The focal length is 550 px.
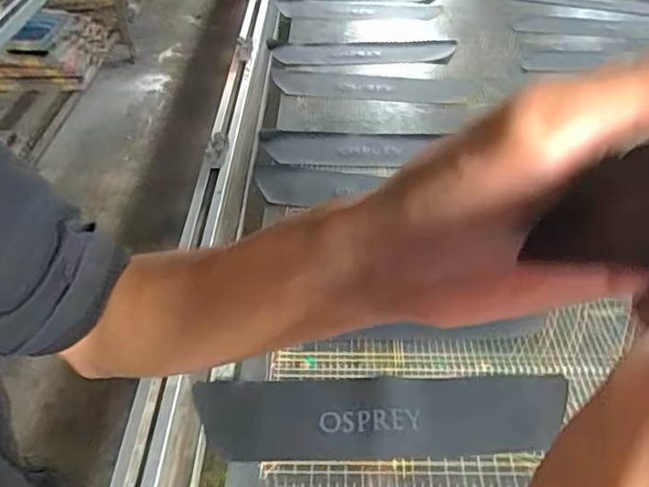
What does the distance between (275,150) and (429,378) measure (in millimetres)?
552

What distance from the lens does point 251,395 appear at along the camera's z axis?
2.437 feet

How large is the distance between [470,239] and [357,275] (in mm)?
52

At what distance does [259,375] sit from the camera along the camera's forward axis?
0.762 meters

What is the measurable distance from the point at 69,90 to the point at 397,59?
1.533m

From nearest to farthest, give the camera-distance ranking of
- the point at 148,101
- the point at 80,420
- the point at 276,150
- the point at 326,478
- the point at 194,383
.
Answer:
1. the point at 326,478
2. the point at 194,383
3. the point at 276,150
4. the point at 80,420
5. the point at 148,101

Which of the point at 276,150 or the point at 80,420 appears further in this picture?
the point at 80,420

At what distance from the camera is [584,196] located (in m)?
0.135

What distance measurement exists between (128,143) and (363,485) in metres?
2.003

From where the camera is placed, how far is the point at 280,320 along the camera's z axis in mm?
236

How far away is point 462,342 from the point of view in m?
0.775

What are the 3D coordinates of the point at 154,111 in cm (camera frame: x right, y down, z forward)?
(-76.4, -59.7, 246.1)

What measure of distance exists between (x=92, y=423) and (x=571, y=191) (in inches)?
61.07

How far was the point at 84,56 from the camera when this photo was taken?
7.679 feet

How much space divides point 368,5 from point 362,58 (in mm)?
354

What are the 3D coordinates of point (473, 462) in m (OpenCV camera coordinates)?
(0.177, 0.257, 0.668)

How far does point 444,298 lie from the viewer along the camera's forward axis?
181 mm

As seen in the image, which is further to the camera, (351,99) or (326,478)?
(351,99)

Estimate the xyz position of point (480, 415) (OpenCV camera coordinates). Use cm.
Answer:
(19.6, 21.2, 69.9)

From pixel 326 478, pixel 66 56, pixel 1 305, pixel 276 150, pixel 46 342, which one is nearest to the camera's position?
pixel 1 305

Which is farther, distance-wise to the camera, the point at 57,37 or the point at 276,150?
the point at 57,37

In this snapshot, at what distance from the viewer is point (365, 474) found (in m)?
0.663

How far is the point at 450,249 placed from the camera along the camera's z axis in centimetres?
16.0
